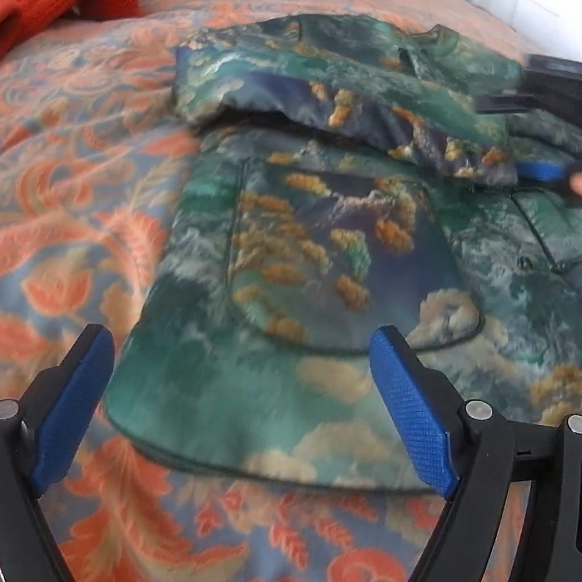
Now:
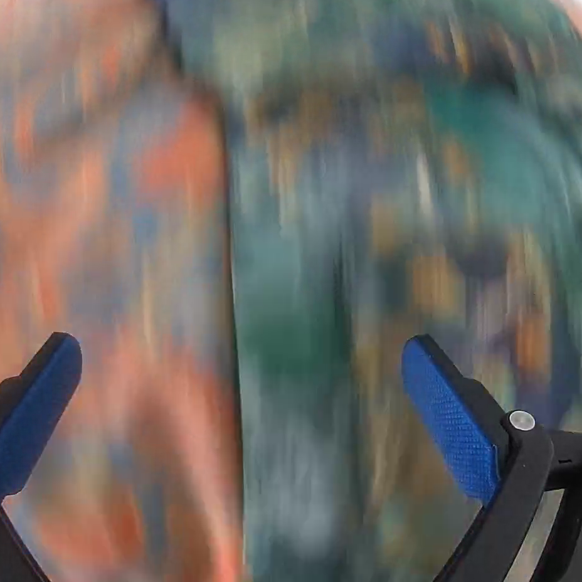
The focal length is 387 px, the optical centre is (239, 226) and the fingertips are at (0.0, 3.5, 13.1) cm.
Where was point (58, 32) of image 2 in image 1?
[118, 89]
